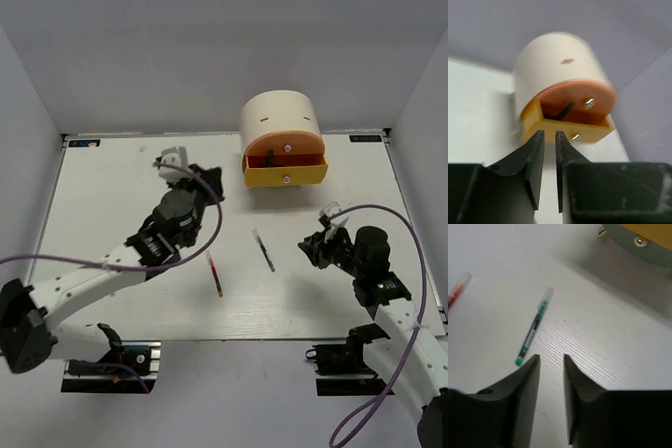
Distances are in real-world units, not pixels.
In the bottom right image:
| direct distance the point at (461, 285)–the point at (466, 391) | 185 millimetres. |
| depth reading for the point at (494, 255) | 348 millimetres. |
| the point at (458, 373) distance from viewpoint | 270 millimetres. |
| depth of the point at (662, 283) | 323 millimetres. |
| depth reading for the point at (461, 285) | 322 millimetres. |
| camera depth of the point at (466, 391) | 261 millimetres. |
| the point at (449, 285) camera range | 325 millimetres. |
